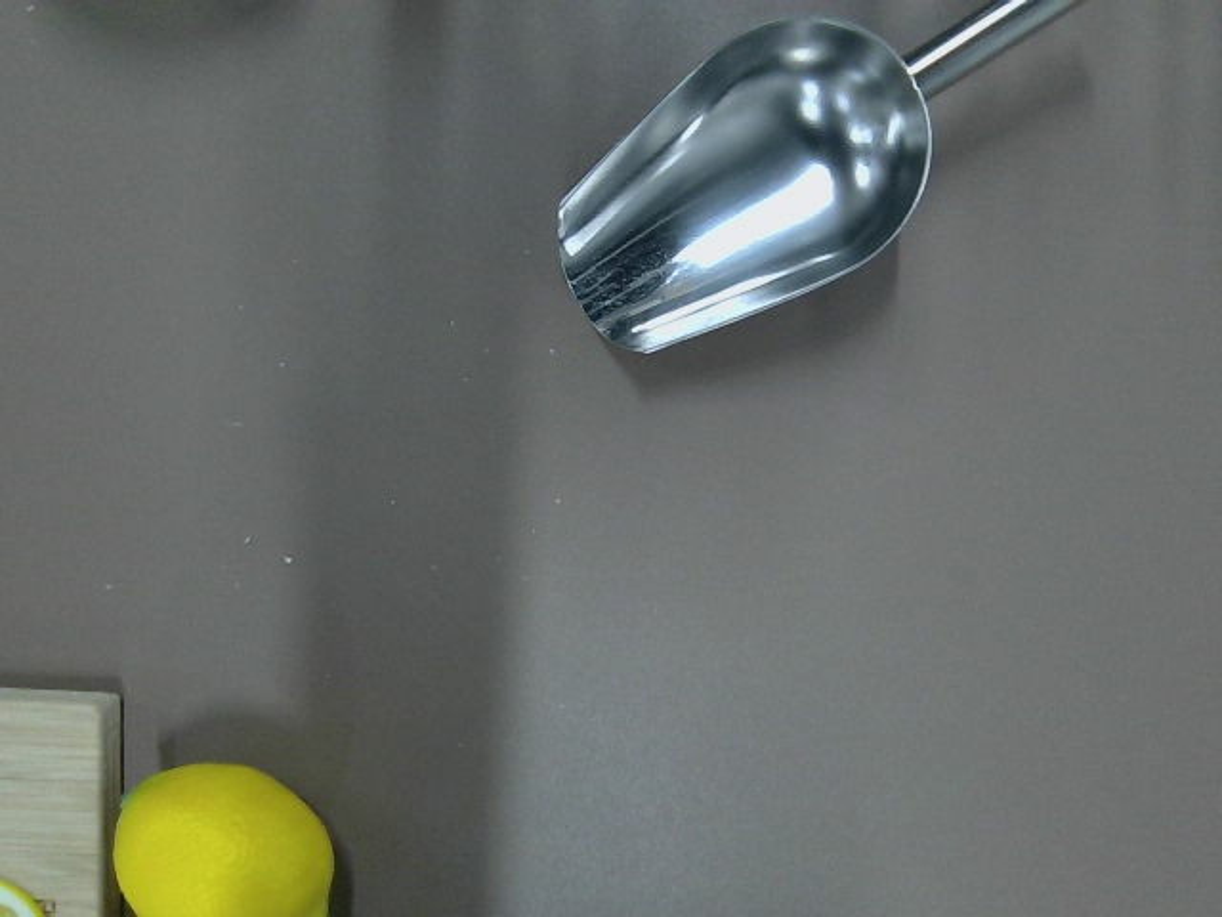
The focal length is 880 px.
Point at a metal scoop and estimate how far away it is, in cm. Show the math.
Location: (778, 170)
Opposite edges: (728, 45), (899, 231)
Span in the image = sqrt((899 - 728)^2 + (231 - 45)^2) = 253 px
True span: about 9.6 cm
Depth = focal length * true span / span in the image = 880 * 9.6 / 253 = 33.4 cm
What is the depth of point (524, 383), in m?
0.377
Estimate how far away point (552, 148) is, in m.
0.375
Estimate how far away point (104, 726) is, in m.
0.372
